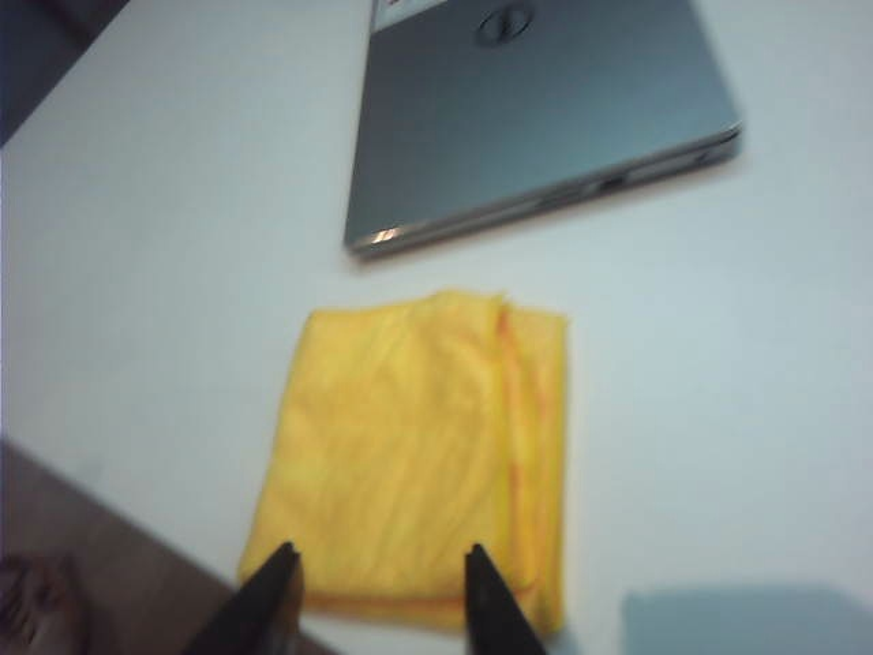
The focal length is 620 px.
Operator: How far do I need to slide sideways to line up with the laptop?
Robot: 1.6 inches to the right.
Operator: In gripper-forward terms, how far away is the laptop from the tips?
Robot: ~13.0 inches.
